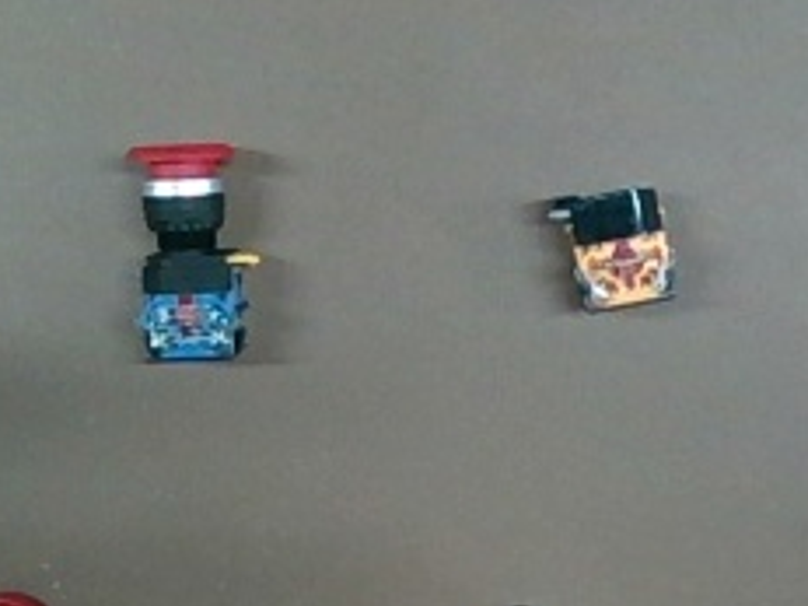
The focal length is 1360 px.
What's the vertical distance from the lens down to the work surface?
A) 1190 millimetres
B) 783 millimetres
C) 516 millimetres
C)
